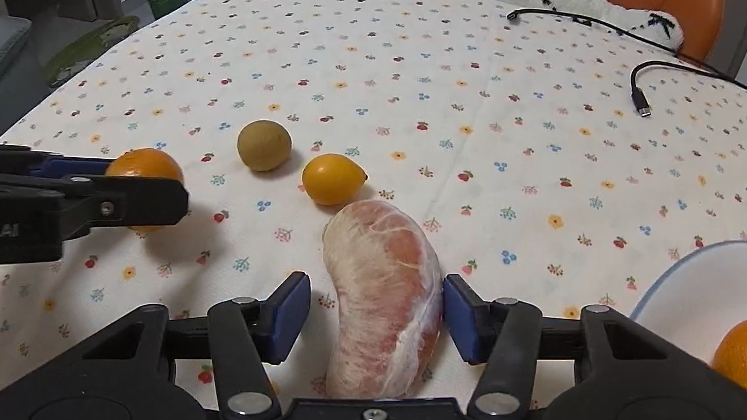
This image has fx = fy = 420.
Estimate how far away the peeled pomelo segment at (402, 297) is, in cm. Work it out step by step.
Real size ≈ 3.3 cm
Opposite edges: (337, 299), (442, 297)
Apparent size = √((442 − 337)² + (299 − 297)²) = 105 px
Distance from the camera = focal length × real size / apparent size = 420 × 3.3 / 105 = 13.2 cm
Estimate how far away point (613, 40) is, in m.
0.353
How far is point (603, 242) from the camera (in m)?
0.186
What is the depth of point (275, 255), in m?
0.182
